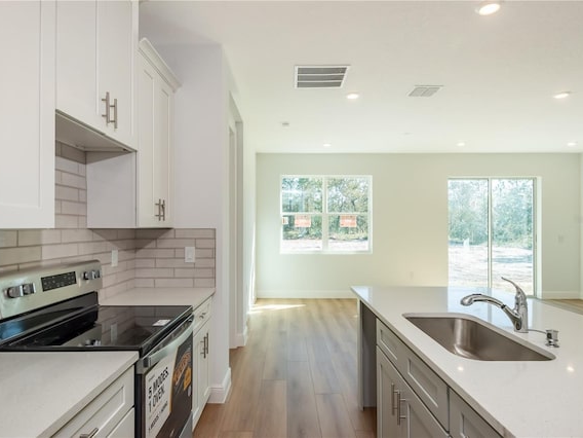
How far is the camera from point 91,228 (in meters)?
2.12

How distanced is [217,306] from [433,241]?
5227mm

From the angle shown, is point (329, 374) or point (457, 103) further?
point (457, 103)

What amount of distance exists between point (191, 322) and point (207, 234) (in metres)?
0.85

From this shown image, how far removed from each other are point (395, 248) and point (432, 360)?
5.76 metres

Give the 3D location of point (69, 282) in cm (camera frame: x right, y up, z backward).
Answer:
(-108, -31, -173)

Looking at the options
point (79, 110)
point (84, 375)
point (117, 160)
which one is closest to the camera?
point (84, 375)

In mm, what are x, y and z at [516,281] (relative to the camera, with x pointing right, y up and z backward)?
(4294, -1186, -7017)

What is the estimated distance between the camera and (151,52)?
6.99ft

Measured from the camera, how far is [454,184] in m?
6.93

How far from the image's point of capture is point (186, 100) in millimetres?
2703

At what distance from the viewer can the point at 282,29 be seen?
8.12 ft

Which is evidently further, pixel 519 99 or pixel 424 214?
pixel 424 214

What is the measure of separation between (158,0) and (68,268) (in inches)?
64.8

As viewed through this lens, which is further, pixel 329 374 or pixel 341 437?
pixel 329 374

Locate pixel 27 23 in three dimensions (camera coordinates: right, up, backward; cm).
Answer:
(-82, 60, -109)

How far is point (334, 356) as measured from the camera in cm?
372

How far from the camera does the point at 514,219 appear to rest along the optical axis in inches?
275

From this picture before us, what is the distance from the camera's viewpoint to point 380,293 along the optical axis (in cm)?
245

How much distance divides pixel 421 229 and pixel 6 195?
21.8ft

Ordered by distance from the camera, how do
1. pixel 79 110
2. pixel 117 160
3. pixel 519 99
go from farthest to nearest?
pixel 519 99, pixel 117 160, pixel 79 110

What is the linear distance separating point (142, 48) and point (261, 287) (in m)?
5.22

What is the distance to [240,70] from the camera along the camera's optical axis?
313cm
